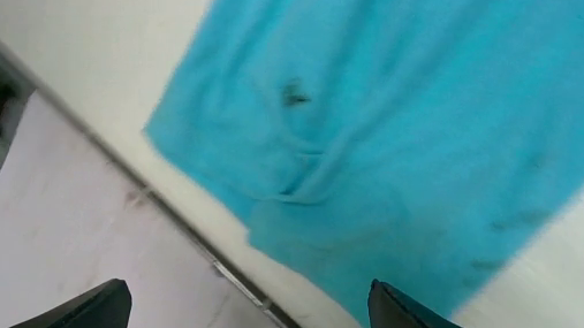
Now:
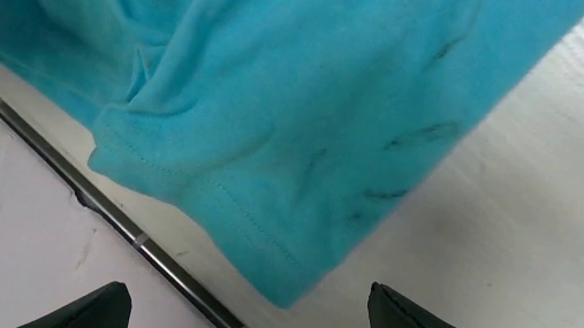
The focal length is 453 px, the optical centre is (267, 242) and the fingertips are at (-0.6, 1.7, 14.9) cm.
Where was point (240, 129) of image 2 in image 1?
[370, 215]
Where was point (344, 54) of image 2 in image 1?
[458, 163]
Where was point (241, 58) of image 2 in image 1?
[376, 164]
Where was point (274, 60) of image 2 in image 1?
[402, 166]
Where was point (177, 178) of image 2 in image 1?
[316, 253]
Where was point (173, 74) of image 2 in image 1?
[325, 174]
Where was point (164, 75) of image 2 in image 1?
[319, 174]
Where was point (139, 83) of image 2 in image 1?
[297, 180]
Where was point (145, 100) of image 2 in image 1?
[302, 193]
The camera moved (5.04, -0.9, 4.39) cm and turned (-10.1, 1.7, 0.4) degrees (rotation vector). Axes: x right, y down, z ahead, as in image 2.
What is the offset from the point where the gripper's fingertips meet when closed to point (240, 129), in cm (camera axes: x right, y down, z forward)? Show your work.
Same point in image 1: (370, 215)
Lens distortion: small
Corrected for the turn = (370, 215) rotated by (10.1, -1.7, -0.4) degrees = (358, 133)
Shift in x = 358 - 240 = 118 px
Pixels from centre = 358 - 267 = 91 px
Depth = (focal length × move right - pixels from centre × move ahead) / shift = (453 × 5.04 - 91 × 4.39) / 118 = (2283.12 - 399.49) / 118 = 1883.63 / 118 = 16.0 cm
Right of the camera = (x - centre x) × depth / focal length = (240 - 267) × 16.0 / 453 = -1.0 cm
Down from the camera = (y - centre y) × depth / focal length = (129 - 242) × 16.0 / 453 = -4.0 cm
From the fingertips = (right, down, depth) - fingertips = (-1.0, -4.0, 16.0) - (-0.6, 1.7, 14.9) = (-0.4, -5.7, 1.1) cm
Between the fingers? no
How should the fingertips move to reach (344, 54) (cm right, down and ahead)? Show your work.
Same point in image 1: (458, 163)
Lens distortion: small
Corrected for the turn = (458, 163) rotated by (10.1, -1.7, -0.4) degrees = (450, 77)
Shift in x = 450 - 344 = 106 px
Pixels from centre = 450 - 267 = 183 px
Depth = (focal length × move right - pixels from centre × move ahead) / shift = (453 × 5.04 - 183 × 4.39) / 106 = (2283.12 - 803.37) / 106 = 1479.75 / 106 = 14.0 cm
Right of the camera = (x - centre x) × depth / focal length = (344 - 267) × 14.0 / 453 = 2.4 cm
Down from the camera = (y - centre y) × depth / focal length = (54 - 242) × 14.0 / 453 = -5.8 cm
From the fingertips = (right, down, depth) - fingertips = (2.4, -5.8, 14.0) - (-0.6, 1.7, 14.9) = (3.0, -7.5, -0.9) cm
Between the fingers? no
